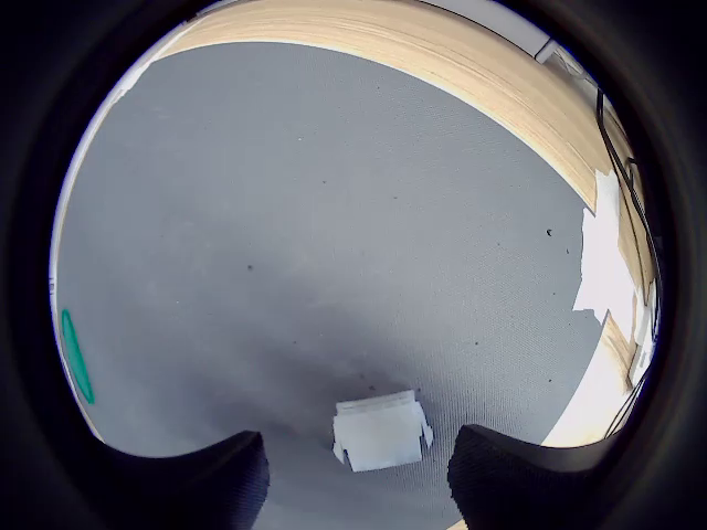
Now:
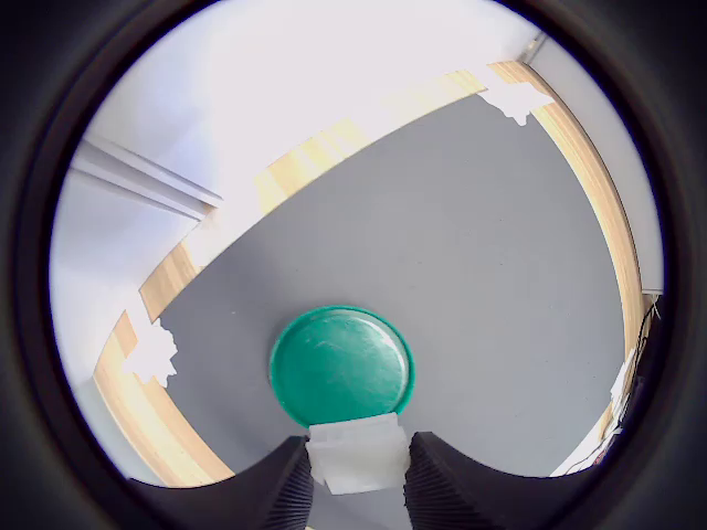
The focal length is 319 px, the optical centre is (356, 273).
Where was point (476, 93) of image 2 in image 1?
[113, 103]
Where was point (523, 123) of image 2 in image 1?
[135, 82]
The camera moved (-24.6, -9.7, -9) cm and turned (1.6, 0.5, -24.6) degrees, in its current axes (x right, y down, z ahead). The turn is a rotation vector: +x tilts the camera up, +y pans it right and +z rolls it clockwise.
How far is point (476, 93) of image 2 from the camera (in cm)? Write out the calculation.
Same point in image 1: (113, 103)
Lens distortion: too large to triangulate
Estimated depth ~ 19.0 cm
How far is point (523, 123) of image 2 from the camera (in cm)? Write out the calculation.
Same point in image 1: (135, 82)
Lens distortion: too large to triangulate
Estimated depth ~ 18.9 cm
